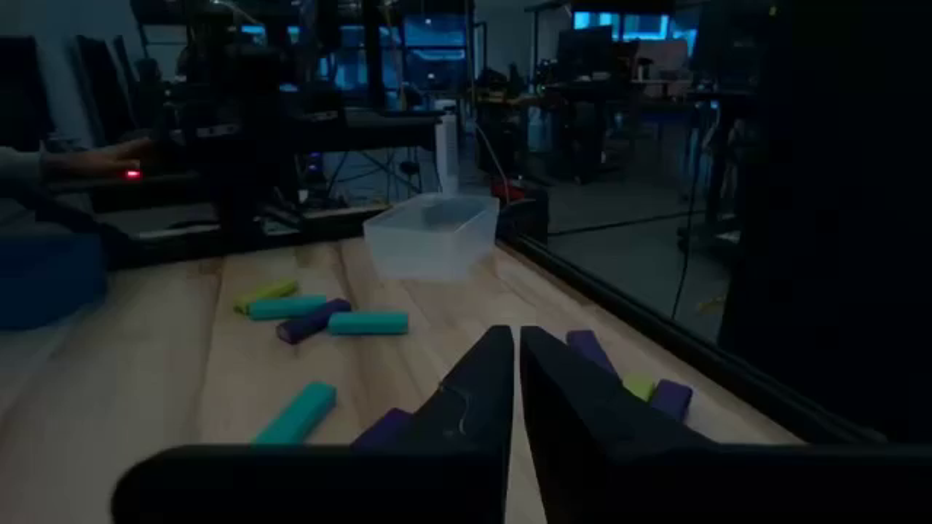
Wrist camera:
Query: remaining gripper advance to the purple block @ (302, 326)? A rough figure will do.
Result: 31 cm along the approach axis.
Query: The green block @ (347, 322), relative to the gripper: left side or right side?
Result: Pretty sure it's left.
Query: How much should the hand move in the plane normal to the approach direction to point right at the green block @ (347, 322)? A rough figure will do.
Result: To center the green block @ (347, 322) on the tool axis, the gripper moves 13 cm to the left and 16 cm down.
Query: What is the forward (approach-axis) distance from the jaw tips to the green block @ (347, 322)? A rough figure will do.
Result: Looks like 32 cm.
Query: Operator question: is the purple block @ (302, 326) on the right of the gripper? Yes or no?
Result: No
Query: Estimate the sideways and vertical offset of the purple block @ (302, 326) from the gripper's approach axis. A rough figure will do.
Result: Shift 17 cm to the left and 16 cm down.
